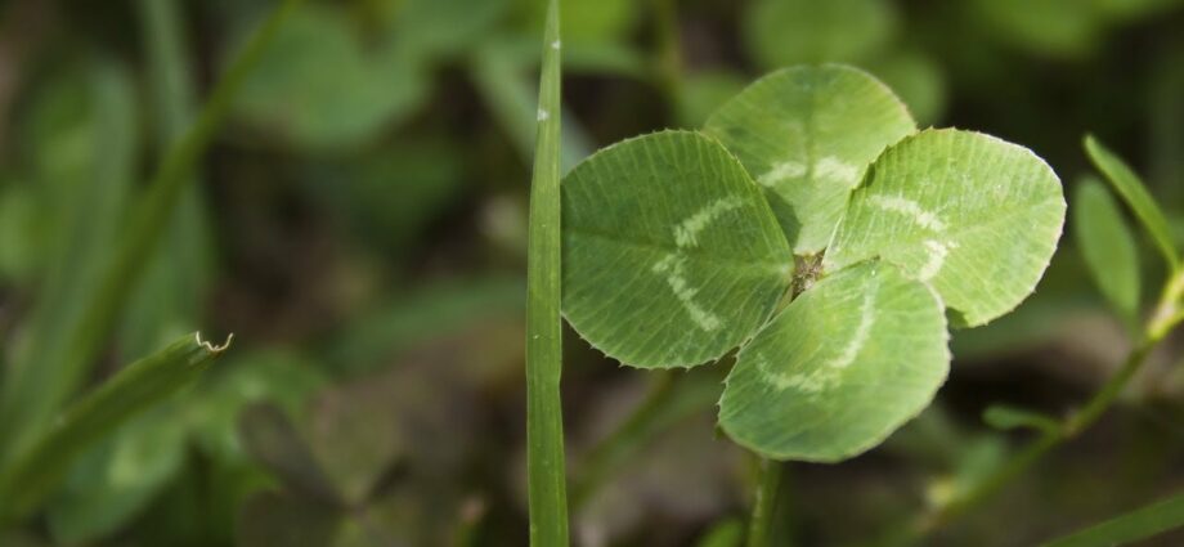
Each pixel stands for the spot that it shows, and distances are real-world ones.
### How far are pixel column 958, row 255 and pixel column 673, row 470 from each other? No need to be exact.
3 inches

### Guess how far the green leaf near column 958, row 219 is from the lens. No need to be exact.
6 inches

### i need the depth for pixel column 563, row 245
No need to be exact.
6 inches

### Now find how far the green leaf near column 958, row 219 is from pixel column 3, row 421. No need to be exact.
4 inches

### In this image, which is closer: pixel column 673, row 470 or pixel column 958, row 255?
pixel column 958, row 255

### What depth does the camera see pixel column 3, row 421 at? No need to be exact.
8 inches

